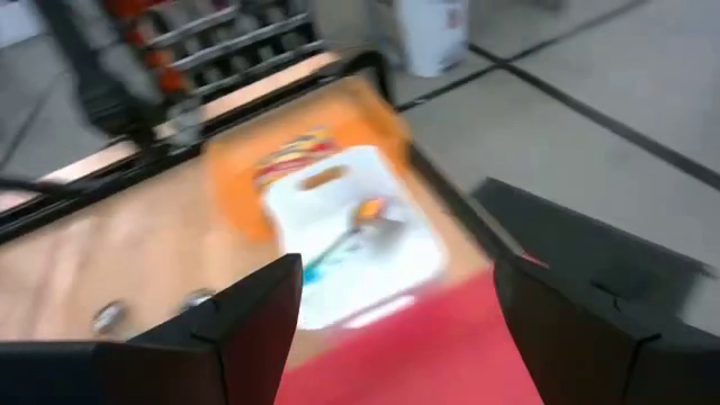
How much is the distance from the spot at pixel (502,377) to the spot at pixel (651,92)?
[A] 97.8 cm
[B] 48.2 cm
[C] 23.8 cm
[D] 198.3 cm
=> [D] 198.3 cm
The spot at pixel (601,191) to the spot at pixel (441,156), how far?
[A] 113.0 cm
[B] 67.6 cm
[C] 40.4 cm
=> [B] 67.6 cm
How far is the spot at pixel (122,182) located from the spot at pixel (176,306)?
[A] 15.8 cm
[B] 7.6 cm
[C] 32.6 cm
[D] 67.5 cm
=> [C] 32.6 cm
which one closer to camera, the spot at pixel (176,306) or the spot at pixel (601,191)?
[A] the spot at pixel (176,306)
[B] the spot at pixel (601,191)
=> [A] the spot at pixel (176,306)
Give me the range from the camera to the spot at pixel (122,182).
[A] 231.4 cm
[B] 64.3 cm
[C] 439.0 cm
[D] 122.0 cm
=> [B] 64.3 cm
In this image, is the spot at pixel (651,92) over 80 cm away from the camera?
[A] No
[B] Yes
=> [B] Yes
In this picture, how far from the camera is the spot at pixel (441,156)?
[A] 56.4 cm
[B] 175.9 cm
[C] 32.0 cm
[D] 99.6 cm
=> [B] 175.9 cm
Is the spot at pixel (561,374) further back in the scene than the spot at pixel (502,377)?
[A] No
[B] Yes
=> [A] No
